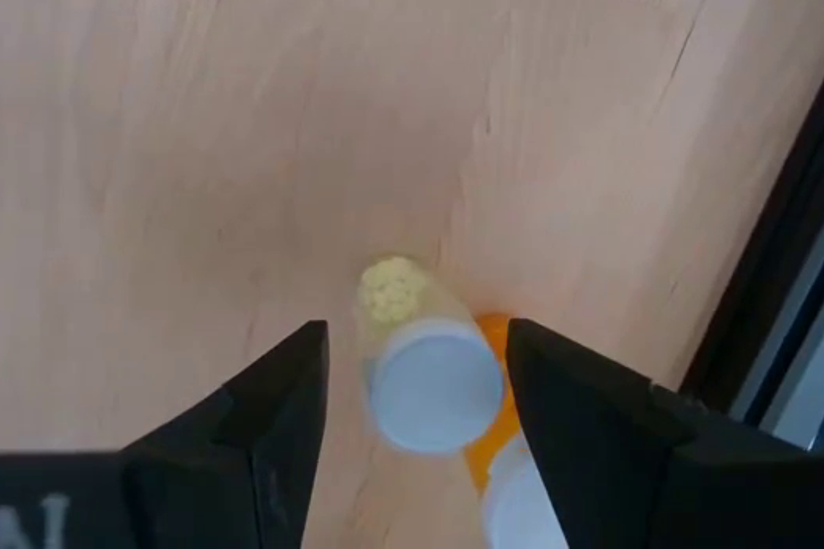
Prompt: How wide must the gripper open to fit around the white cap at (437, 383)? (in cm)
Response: 2.7 centimetres

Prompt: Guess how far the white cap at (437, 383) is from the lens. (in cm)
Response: 10.2 centimetres

